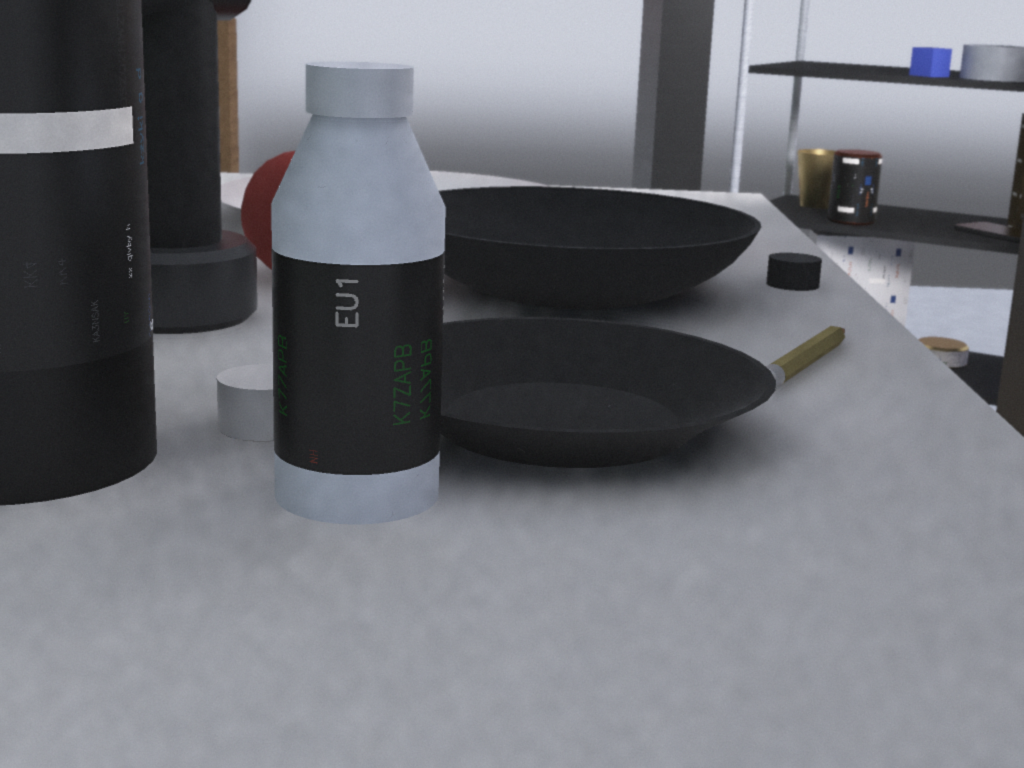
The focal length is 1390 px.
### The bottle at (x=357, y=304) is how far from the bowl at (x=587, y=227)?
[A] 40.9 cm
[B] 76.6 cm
A

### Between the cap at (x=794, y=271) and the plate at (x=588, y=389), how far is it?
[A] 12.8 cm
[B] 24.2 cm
B

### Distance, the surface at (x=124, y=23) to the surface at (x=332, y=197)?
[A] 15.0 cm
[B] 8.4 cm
B

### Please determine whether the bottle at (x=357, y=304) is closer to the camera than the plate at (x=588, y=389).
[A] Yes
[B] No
A

